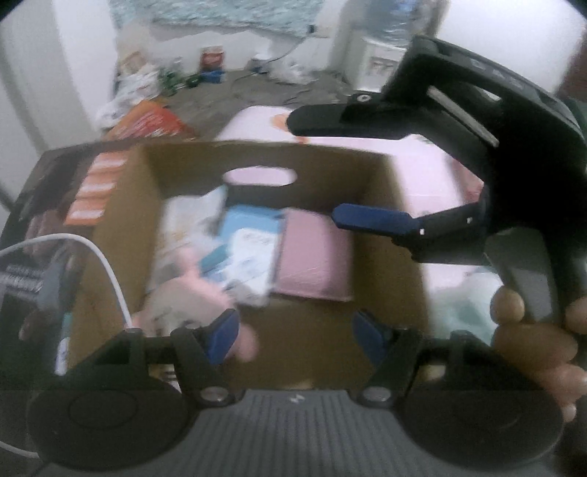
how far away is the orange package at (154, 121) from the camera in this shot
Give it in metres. 0.960 metres
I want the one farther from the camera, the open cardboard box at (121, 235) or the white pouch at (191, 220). the white pouch
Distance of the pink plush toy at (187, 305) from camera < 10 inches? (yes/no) yes
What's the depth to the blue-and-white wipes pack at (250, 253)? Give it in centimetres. 29.7 centimetres
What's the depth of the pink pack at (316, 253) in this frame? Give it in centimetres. 30.3 centimetres
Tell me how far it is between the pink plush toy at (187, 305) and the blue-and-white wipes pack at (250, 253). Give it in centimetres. 10.1 centimetres
